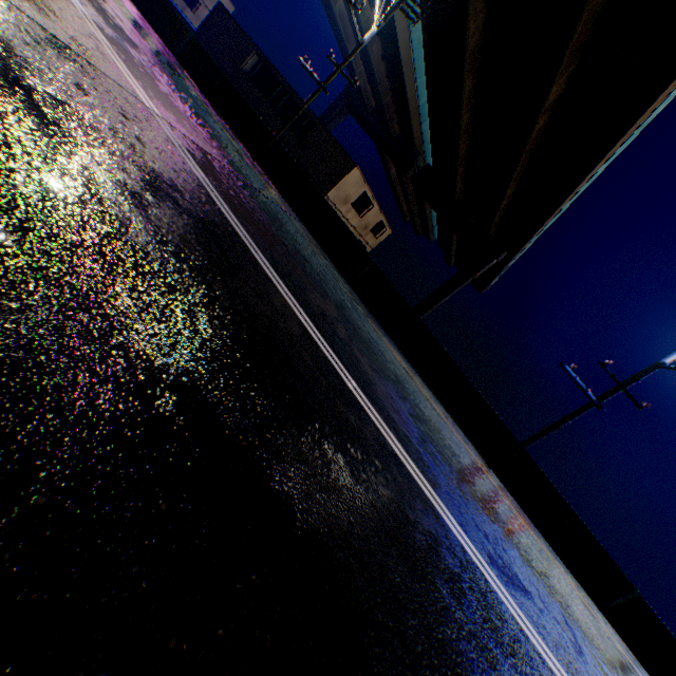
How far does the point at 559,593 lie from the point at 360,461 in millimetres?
7851

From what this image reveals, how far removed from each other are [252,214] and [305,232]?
17.7 feet

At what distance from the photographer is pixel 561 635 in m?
6.04

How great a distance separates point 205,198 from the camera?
5.89 m

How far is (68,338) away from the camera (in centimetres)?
202

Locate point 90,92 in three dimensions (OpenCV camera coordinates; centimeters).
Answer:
(-351, -348, 479)

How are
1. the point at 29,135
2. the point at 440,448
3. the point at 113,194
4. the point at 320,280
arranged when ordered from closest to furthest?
the point at 29,135, the point at 113,194, the point at 440,448, the point at 320,280

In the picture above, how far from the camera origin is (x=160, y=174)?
489cm

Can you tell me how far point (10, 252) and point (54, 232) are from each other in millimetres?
482

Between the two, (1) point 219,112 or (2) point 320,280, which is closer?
(2) point 320,280

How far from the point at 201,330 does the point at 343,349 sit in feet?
12.6

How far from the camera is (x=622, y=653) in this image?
953cm

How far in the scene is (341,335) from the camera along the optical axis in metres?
7.31

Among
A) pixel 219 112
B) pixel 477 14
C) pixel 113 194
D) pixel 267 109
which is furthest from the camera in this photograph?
pixel 267 109

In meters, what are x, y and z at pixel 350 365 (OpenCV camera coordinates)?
(0.23, 0.52, 6.34)

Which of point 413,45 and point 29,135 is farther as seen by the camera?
point 413,45

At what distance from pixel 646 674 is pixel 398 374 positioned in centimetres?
1226

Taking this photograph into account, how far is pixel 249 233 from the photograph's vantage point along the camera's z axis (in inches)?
263

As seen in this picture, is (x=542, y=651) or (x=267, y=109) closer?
(x=542, y=651)

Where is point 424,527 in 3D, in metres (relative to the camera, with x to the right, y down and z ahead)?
(1.10, 2.43, 4.33)

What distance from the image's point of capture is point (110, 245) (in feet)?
9.56

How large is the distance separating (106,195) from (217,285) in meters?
1.35

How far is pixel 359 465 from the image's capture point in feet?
13.1
